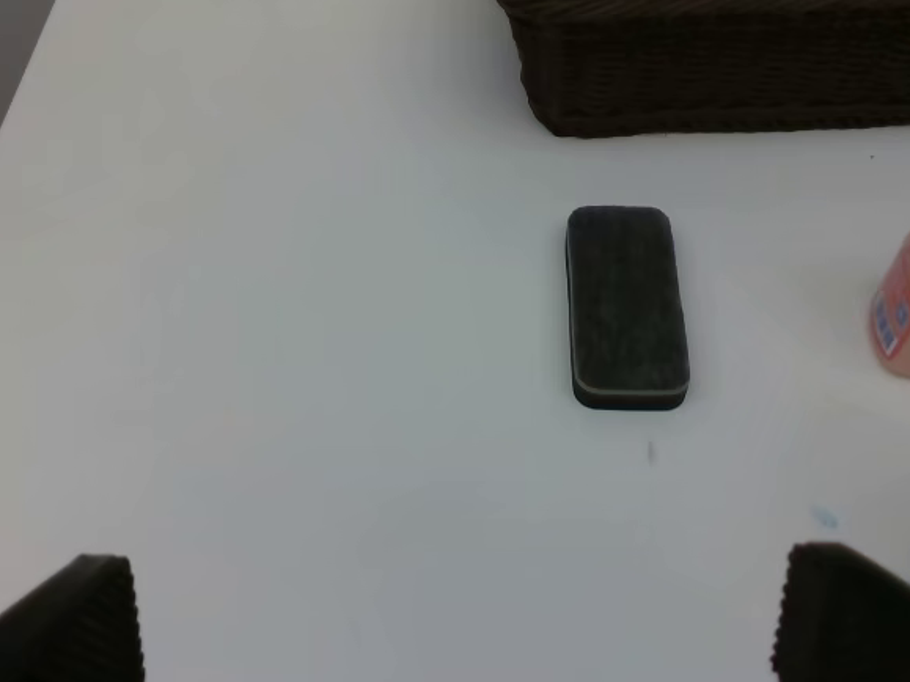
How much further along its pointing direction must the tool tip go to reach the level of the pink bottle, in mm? 280
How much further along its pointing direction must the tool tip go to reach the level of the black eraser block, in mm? 307
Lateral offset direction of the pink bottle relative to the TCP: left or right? right
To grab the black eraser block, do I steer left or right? right
